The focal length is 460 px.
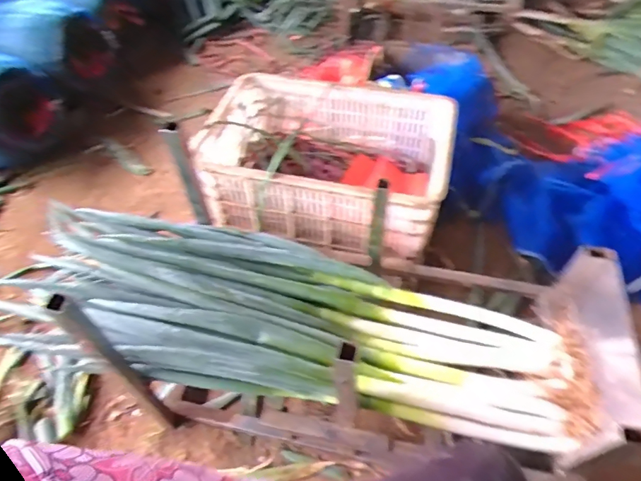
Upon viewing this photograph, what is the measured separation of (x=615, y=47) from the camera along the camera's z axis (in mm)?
1614

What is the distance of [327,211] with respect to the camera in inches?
37.40

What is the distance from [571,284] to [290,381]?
471 mm

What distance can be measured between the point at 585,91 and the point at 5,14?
187.2 cm

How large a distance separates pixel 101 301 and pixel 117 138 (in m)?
0.863

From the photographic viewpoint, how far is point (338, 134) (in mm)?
1187

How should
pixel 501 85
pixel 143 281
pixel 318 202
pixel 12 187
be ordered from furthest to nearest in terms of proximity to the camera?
pixel 501 85
pixel 12 187
pixel 318 202
pixel 143 281

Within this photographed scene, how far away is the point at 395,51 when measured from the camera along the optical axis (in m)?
1.613

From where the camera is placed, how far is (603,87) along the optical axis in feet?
5.134

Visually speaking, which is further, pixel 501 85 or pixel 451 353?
pixel 501 85

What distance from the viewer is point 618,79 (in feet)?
5.128

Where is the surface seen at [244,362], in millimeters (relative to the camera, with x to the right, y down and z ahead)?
(-114, 181, 683)

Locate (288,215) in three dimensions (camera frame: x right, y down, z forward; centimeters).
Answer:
(-6.8, -5.4, 98.5)

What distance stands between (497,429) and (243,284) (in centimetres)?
45.4

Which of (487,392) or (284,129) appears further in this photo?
(284,129)

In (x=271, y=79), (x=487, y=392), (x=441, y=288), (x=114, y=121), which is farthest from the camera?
(x=114, y=121)

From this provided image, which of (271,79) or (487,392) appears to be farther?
(271,79)

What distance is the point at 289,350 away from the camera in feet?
2.332

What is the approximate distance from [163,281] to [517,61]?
1.497 meters

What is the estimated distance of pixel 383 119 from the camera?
1097 millimetres

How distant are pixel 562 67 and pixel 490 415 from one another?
141.9 cm

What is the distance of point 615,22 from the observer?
165.0cm

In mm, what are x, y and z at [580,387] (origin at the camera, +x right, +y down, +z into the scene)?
(383, 216, 678)
